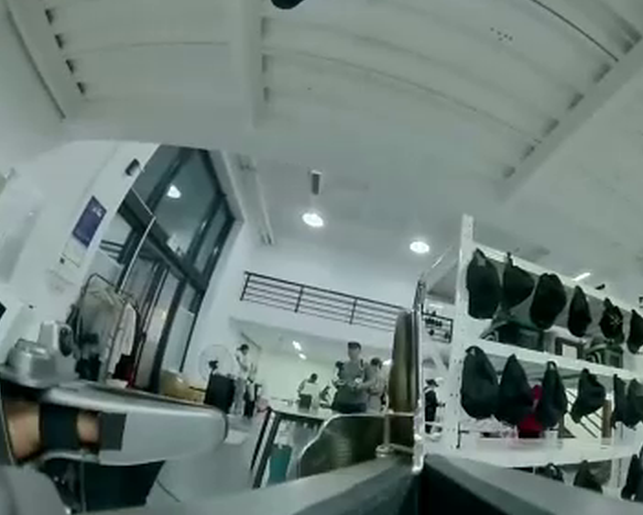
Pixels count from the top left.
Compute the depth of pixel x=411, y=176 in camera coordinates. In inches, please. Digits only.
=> 80.2
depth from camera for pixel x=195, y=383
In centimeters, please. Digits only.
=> 505.0
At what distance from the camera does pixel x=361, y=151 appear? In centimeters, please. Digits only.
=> 207.9
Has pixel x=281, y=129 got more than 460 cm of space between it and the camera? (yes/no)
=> no
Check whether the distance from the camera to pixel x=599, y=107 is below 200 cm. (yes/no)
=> yes
